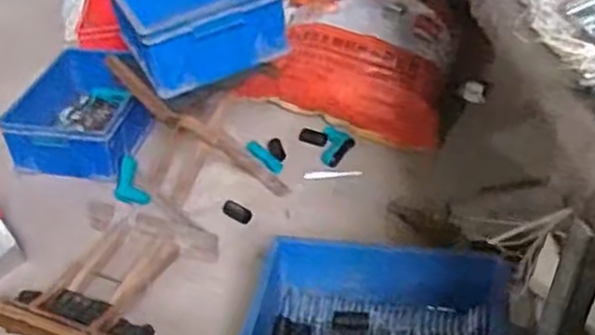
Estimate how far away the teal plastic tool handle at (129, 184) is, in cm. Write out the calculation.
Edge pixels: (124, 156), (144, 206)
Real size ~ 12.5 cm
Size in pixels = sqrt((144 - 124)**2 + (206 - 156)**2) = 54 px
Focal length ~ 700 px
Distance = focal length * real size / size in pixels = 700 * 12.5 / 54 = 162.0 cm
